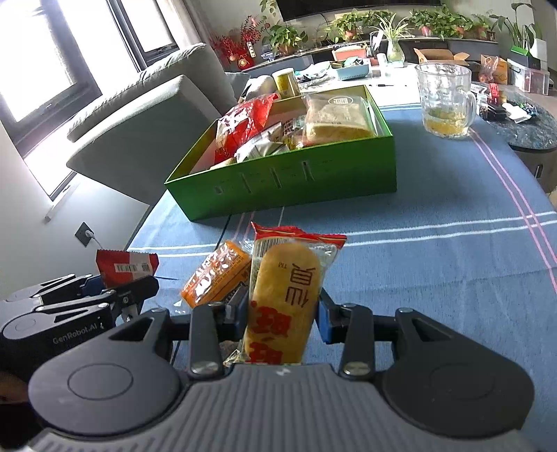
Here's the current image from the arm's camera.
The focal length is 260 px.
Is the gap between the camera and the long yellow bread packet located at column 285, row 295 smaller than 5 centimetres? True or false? false
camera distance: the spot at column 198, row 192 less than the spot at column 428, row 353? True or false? false
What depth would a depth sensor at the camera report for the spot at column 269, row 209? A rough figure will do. That's 31 centimetres.
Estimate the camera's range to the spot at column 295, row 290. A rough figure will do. 12 centimetres.
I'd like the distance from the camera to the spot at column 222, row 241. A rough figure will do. Roughly 30 centimetres from the viewpoint.
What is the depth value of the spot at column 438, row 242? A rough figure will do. Around 20 centimetres.
